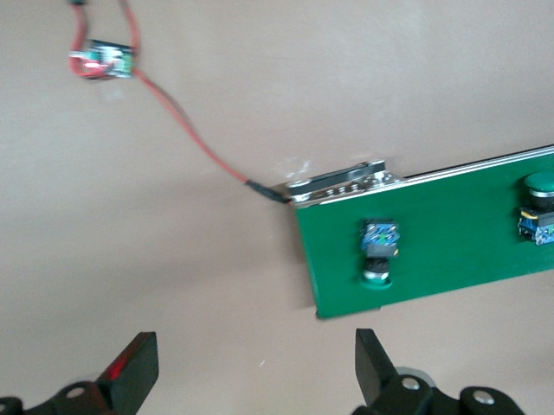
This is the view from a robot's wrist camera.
What would it take, sideways and vertically, for the arm to point at the green-capped button at (541,181)? 11.9 in right / 3.0 in up.
how far forward must the claw go to be level with the green-capped button at (541,181) 8.5 in.
